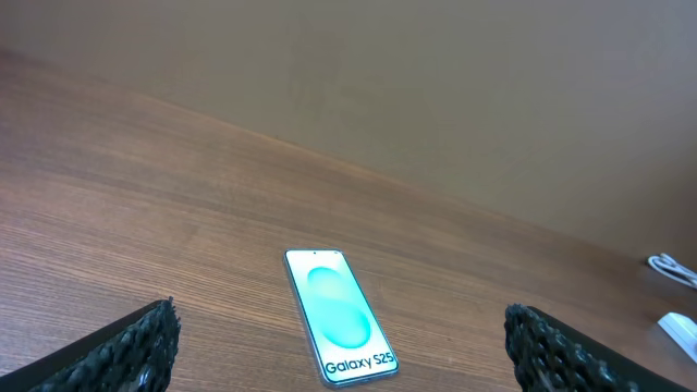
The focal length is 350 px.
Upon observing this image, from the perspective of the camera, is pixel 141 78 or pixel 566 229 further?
pixel 566 229

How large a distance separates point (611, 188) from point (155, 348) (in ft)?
2.67

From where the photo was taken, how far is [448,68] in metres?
0.55

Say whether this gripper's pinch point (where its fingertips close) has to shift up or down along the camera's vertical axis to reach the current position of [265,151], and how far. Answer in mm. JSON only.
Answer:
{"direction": "up", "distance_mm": 103}

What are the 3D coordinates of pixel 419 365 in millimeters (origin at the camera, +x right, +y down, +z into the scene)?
(64, 151, 315)

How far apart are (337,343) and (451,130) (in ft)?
1.42

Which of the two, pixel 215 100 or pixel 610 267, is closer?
pixel 215 100

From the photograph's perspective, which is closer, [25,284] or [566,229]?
[25,284]

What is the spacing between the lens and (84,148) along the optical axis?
1.293 feet

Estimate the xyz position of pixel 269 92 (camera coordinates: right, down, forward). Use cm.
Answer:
(-12.6, -16.7, 56.2)

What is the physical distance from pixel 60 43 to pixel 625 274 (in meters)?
1.05

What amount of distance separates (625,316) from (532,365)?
60.6cm

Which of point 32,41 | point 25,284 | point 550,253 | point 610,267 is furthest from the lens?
point 610,267

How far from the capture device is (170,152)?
44.9 centimetres

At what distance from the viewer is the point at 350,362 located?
0.28 meters

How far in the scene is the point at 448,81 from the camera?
563 millimetres

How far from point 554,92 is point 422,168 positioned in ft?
0.81

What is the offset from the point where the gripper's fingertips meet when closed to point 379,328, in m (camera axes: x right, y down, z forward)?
(0.029, 0.087, 0.229)

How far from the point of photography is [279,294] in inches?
12.74

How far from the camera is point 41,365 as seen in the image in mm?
60

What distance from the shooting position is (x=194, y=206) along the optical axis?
38.3 centimetres

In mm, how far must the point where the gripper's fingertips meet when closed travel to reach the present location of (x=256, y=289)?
243

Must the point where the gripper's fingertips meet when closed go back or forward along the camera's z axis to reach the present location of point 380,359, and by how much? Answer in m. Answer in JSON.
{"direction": "forward", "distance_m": 0.200}

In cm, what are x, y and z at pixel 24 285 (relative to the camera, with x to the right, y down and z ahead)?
(-22.7, 6.2, 24.5)

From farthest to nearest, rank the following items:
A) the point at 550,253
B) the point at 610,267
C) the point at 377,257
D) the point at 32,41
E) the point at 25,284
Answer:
the point at 610,267 > the point at 550,253 > the point at 32,41 > the point at 377,257 > the point at 25,284

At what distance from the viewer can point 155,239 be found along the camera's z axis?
1.063ft

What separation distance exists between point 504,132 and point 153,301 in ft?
1.88
